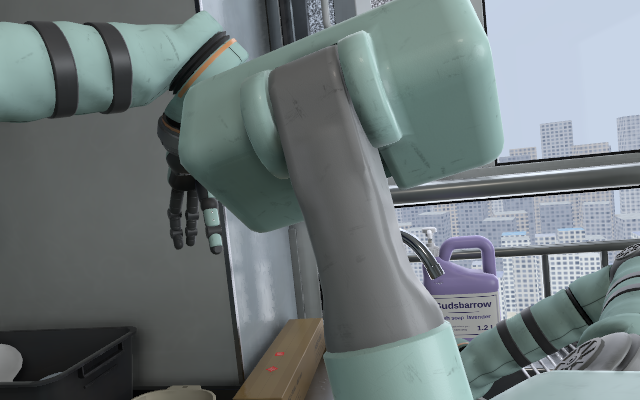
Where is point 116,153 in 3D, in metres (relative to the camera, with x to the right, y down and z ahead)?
(-0.404, -0.092, 0.946)

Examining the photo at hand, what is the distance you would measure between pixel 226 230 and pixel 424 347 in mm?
742

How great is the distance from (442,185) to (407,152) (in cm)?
94.3

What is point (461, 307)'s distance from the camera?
104.9 centimetres

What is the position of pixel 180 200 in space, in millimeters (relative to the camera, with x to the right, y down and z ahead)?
(-163, 1, 558)

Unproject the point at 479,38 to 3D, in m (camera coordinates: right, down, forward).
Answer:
(0.075, -0.076, 0.226)

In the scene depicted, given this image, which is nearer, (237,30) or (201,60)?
(201,60)

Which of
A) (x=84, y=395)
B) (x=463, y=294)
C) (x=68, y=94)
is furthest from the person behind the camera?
(x=463, y=294)

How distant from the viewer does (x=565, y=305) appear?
0.65 meters

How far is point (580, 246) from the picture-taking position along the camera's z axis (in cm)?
116.0

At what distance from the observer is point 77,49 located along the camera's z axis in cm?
33.7

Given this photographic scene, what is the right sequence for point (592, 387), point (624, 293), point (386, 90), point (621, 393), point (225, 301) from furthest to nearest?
point (225, 301), point (624, 293), point (592, 387), point (621, 393), point (386, 90)

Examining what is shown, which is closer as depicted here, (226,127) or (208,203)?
(226,127)

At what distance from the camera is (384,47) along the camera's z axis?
241 mm

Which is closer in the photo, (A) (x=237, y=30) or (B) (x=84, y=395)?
(B) (x=84, y=395)

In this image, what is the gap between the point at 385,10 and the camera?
257 millimetres

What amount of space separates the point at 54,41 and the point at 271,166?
0.649 feet

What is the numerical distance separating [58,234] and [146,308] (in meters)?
0.24

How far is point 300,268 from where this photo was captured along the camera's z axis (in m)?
1.35

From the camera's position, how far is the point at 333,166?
0.22 metres

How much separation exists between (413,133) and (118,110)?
0.24 m

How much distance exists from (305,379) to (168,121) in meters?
0.68

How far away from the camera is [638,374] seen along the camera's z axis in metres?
0.28
